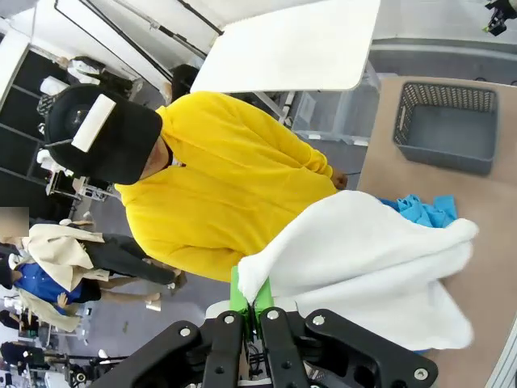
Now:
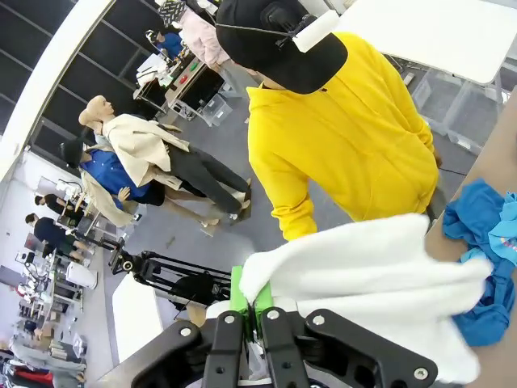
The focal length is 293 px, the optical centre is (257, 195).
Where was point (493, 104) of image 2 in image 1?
[377, 92]
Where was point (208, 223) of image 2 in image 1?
[151, 299]
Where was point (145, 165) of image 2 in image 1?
[69, 269]
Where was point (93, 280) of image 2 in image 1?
hidden
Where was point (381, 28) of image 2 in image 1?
[244, 63]
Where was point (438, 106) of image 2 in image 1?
[325, 113]
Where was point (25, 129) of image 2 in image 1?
out of view
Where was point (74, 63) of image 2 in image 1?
out of view
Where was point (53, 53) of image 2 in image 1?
out of view
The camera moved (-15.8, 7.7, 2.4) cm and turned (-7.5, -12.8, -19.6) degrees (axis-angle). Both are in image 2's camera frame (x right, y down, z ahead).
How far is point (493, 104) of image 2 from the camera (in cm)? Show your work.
In image 1: (377, 92)
Lens distortion: too large to triangulate
Estimated depth ≈ 141.6 cm
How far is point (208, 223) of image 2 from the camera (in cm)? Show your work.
In image 1: (151, 299)
Lens distortion: too large to triangulate
Estimated depth ≈ 274.3 cm
